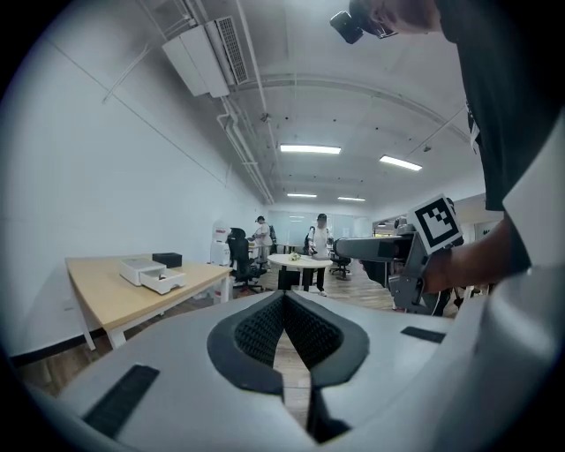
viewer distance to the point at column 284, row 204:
594 centimetres
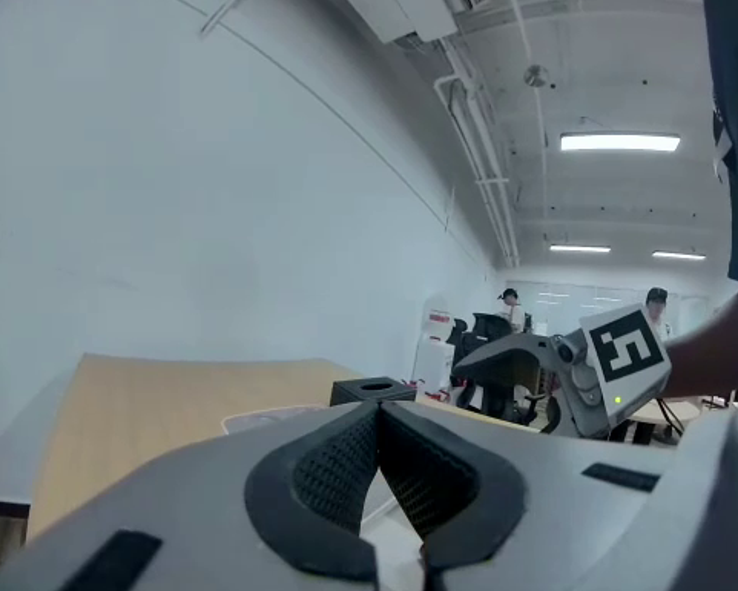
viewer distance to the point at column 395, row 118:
154 centimetres
